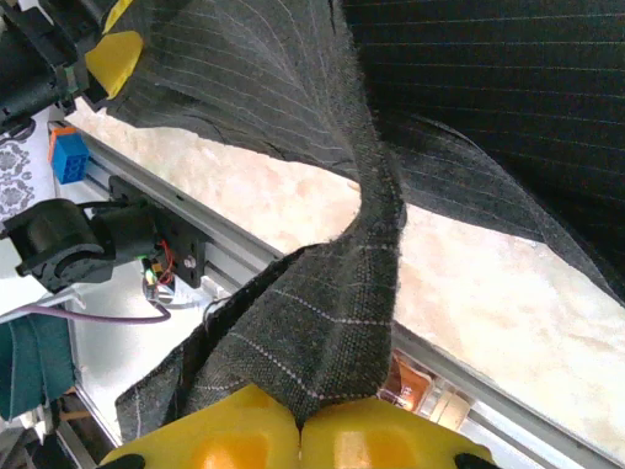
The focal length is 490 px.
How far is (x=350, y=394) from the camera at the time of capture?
0.08m

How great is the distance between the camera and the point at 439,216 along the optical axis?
0.31 metres

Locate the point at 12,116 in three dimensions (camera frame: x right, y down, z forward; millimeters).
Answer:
(-211, -83, 327)

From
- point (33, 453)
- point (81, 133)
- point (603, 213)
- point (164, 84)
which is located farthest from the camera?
point (33, 453)

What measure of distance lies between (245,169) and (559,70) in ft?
0.87

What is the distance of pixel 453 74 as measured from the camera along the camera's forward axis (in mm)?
269

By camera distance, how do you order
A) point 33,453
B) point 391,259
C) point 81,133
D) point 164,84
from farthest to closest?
point 33,453 > point 81,133 > point 164,84 > point 391,259

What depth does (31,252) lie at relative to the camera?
45.2 centimetres

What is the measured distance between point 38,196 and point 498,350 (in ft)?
2.42

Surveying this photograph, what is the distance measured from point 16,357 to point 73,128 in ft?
1.56

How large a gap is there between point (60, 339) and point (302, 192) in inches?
29.94

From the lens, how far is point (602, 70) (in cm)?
22.4

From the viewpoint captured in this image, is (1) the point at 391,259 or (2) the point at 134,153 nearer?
(1) the point at 391,259

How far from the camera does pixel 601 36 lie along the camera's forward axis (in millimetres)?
220

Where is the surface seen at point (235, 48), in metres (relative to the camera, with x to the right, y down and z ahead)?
(-0.057, -0.137, 0.351)

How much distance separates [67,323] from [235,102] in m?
0.76

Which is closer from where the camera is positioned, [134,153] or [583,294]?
[583,294]

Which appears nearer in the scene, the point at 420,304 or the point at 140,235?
the point at 420,304

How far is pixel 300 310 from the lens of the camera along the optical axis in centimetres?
9.3

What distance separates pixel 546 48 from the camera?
0.774 ft

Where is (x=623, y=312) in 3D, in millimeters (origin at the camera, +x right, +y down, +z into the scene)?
(159, 40, 253)

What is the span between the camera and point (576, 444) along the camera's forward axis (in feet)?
0.95

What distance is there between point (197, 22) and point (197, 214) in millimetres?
202
